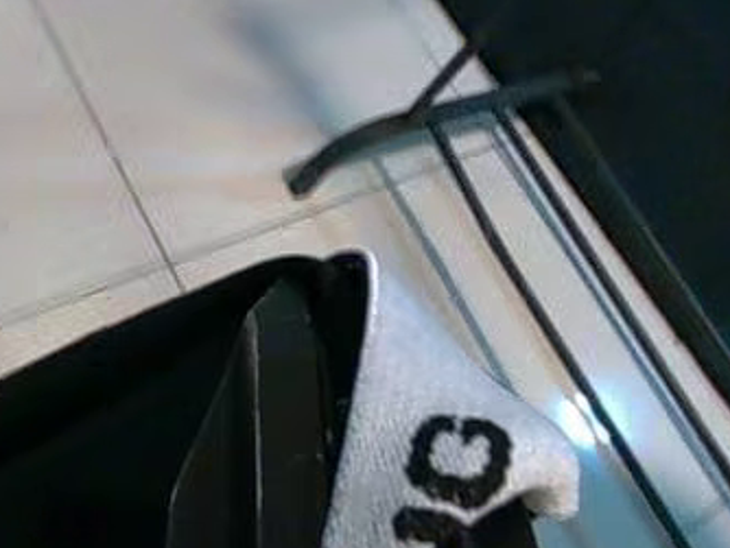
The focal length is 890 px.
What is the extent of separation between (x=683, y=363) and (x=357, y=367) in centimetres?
125.7

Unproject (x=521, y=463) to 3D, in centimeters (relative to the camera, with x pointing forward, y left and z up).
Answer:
(7.8, -1.3, -1.6)

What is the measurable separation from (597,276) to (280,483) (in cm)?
123.2

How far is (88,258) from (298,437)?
3.017ft

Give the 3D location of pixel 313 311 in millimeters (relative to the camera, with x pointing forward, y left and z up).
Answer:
(96, 6, -4)

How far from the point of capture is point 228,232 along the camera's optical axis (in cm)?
104.1

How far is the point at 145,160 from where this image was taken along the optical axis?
102.9cm

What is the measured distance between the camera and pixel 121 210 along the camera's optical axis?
3.243 feet

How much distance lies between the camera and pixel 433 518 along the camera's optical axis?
2.88 inches

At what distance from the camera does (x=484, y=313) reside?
1.16 m

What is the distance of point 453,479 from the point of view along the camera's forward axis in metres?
0.08

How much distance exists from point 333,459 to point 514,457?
0.01 m

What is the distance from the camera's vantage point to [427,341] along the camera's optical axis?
9.2 cm

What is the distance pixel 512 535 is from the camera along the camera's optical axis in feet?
0.25
